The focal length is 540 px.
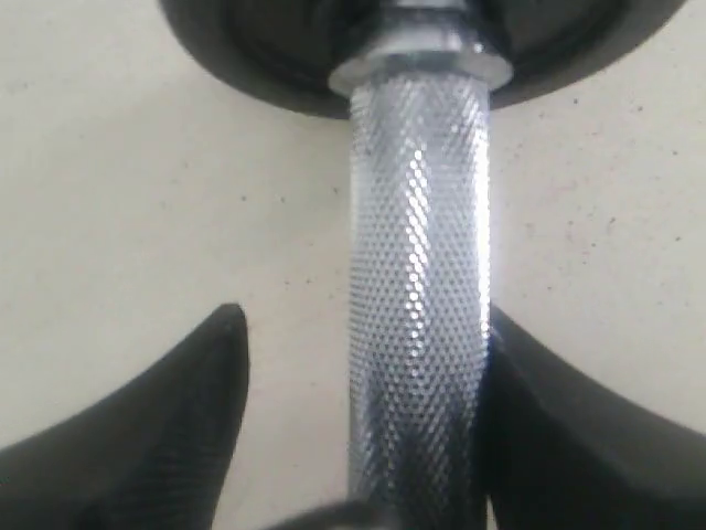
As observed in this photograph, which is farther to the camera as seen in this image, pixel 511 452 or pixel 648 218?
pixel 648 218

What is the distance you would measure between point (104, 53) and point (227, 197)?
5.5 cm

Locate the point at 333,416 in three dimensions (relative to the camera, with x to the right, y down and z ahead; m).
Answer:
(-0.005, 0.046, 0.142)

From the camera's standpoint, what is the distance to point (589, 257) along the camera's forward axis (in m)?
0.142

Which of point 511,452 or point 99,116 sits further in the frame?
point 99,116

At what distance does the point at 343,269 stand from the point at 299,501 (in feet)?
0.199

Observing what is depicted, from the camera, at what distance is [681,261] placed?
14.1 cm

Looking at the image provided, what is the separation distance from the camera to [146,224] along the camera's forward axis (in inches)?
5.90

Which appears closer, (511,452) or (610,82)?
(511,452)

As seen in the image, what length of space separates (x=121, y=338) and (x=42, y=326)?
2.2cm

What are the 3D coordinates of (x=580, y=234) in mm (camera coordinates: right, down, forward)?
(60, -2, 143)

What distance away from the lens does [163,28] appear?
0.156 metres

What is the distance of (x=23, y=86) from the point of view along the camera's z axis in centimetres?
15.6

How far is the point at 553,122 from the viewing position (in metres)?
0.146

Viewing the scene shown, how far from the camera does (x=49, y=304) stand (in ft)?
0.490

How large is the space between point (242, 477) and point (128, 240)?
0.231 feet

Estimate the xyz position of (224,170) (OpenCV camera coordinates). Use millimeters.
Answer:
(-35, -19, 150)

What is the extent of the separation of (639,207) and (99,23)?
157 mm

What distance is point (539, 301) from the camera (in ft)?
0.466

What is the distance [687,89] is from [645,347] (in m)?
0.068

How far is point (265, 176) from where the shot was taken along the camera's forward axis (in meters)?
0.149
